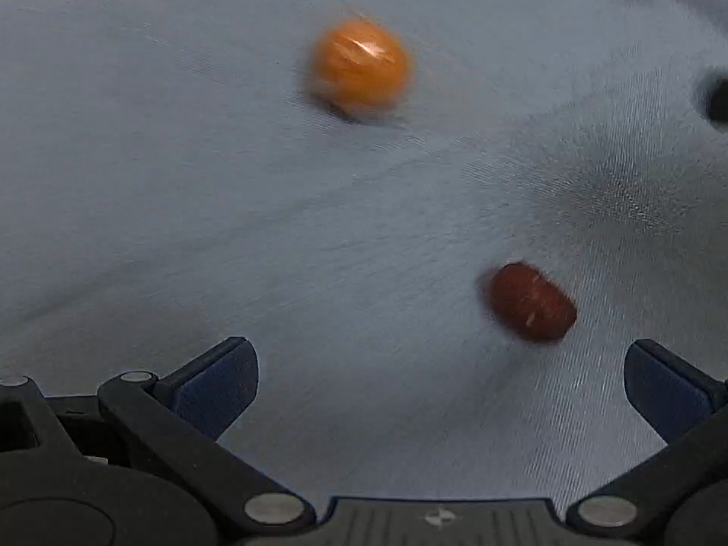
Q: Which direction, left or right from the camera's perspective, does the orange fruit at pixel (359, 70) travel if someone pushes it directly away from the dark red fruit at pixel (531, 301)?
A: Left
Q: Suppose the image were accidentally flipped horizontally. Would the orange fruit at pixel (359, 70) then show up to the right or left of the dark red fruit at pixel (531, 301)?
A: Right
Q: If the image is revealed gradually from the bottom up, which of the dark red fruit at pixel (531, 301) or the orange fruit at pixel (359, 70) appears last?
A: The orange fruit
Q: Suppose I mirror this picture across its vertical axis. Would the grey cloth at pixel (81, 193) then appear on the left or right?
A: Right
